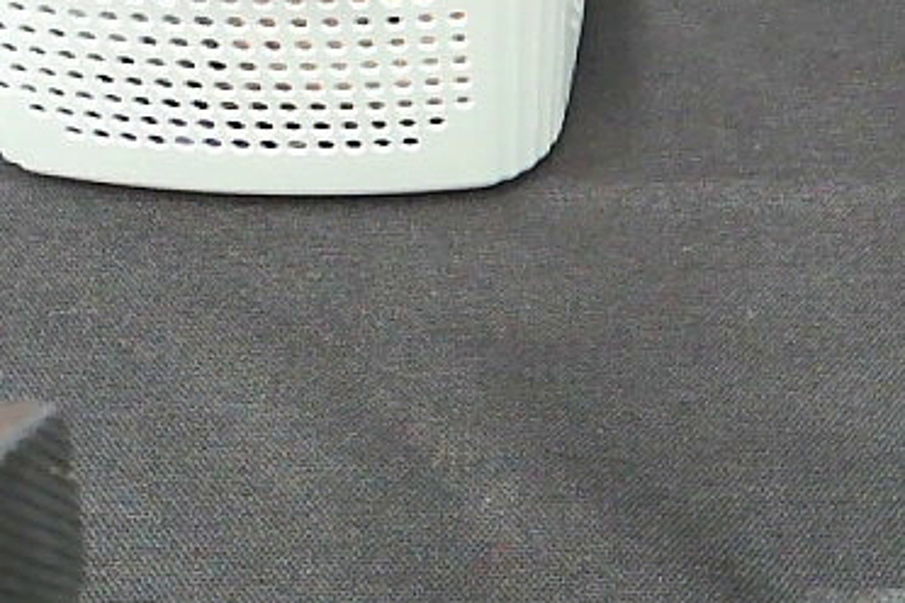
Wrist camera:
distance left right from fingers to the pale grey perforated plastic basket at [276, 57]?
Around 91 millimetres left.
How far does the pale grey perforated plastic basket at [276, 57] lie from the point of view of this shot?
Estimated at 401 millimetres.
